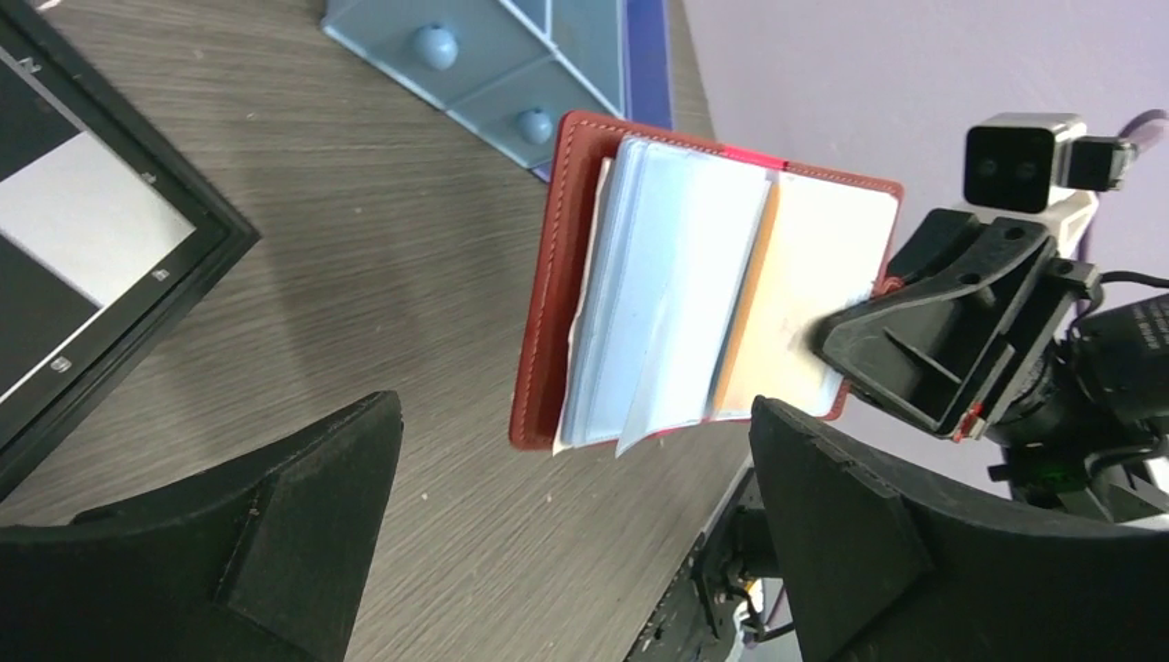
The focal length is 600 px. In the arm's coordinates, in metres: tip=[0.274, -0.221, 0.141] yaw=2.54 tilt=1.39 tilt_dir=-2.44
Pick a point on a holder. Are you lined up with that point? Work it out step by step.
Holder: at (552, 276)
Spot straight below the gripper: (281, 455)
Gap right in the picture: about 0.003 m
Gap up in the picture: about 0.040 m
Picture right, in the arm's axes = (cos(yaw), sin(yaw)) = (cos(2.54), sin(2.54)) = (-0.824, 0.566)
Picture up, in the arm's axes = (-sin(yaw), cos(yaw)) = (-0.566, -0.824)
Move = gap right * picture right + gap up * picture up = 0.003 * (-0.824, 0.566) + 0.040 * (-0.566, -0.824) = (-0.025, -0.031) m
Goal = tip + move = (0.274, -0.221) + (-0.025, -0.031) = (0.249, -0.252) m
Distance to move = sqrt((-0.025)^2 + (-0.031)^2) = 0.040 m
Lined up (within 0.02 m)? 0.040 >= 0.02, so no
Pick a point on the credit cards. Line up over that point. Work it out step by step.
Credit cards: at (751, 297)
Spot straight below the gripper: (281, 455)
Gap right in the picture: about 0.071 m
Gap up in the picture: about 0.050 m
Picture right, in the arm's axes = (cos(yaw), sin(yaw)) = (cos(2.54), sin(2.54)) = (-0.824, 0.566)
Picture up, in the arm's axes = (-sin(yaw), cos(yaw)) = (-0.566, -0.824)
Move = gap right * picture right + gap up * picture up = 0.071 * (-0.824, 0.566) + 0.050 * (-0.566, -0.824) = (-0.087, -0.001) m
Goal = tip + move = (0.274, -0.221) + (-0.087, -0.001) = (0.187, -0.222) m
Distance to move = sqrt((-0.087)^2 + (-0.001)^2) = 0.087 m
Lined up before moving (within 0.02 m)? 0.087 >= 0.02, so no
